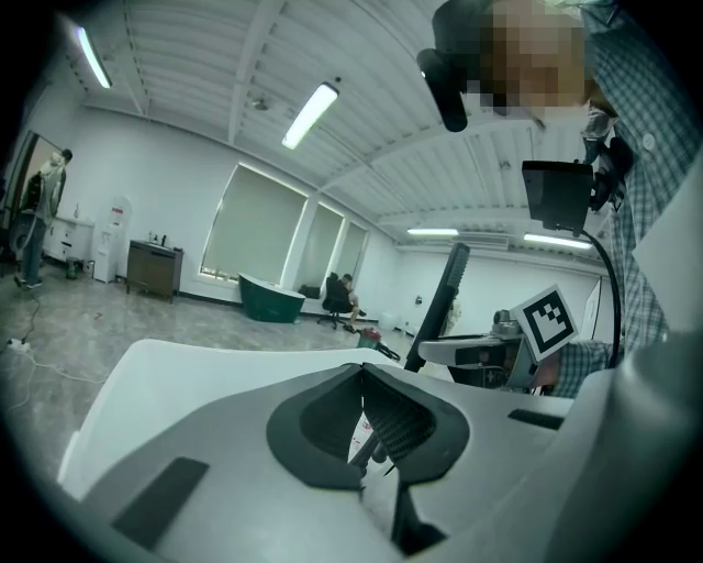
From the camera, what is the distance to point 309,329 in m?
3.06

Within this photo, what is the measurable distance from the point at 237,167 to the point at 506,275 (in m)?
6.32

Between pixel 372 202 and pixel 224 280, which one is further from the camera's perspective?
pixel 372 202

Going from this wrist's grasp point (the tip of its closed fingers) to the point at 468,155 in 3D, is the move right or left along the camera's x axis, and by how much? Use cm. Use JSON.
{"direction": "right", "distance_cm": 149.0}

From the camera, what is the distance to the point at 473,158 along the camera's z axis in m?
1.66

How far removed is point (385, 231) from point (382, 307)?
240.1 centimetres

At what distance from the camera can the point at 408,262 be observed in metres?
5.08

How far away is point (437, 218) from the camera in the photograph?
314.2cm

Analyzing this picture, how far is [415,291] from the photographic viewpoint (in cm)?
473.1

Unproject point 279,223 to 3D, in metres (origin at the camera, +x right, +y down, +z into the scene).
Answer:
(-1.681, -1.240, 3.284)

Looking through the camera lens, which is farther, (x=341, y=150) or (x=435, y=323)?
(x=341, y=150)

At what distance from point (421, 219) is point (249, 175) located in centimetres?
376.5

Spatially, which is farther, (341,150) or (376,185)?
(376,185)

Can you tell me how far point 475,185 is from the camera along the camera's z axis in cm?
212.1

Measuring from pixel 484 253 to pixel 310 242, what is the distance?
13.487 ft

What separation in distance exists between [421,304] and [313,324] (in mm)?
3021

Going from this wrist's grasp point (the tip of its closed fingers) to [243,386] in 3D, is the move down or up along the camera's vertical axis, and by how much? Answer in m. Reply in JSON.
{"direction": "down", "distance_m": 0.515}

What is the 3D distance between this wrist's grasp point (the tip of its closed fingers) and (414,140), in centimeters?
244.2

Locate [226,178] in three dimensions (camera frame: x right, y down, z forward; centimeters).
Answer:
(-252.8, -198.7, 241.0)

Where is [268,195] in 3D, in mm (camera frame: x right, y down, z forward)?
(-1864, -1808, 3010)

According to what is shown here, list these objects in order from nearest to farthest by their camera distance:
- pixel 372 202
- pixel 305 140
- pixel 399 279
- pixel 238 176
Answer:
1. pixel 305 140
2. pixel 238 176
3. pixel 372 202
4. pixel 399 279

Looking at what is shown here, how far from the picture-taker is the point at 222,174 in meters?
2.33

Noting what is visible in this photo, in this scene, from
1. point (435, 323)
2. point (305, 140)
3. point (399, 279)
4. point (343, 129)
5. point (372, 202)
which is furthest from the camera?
point (399, 279)

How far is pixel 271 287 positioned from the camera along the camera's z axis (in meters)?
2.83

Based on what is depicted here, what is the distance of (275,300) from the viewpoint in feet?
8.89

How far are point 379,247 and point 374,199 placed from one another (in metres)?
1.60

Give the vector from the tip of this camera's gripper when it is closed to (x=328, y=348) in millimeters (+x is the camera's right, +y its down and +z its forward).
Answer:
(-458, 1023, 2406)
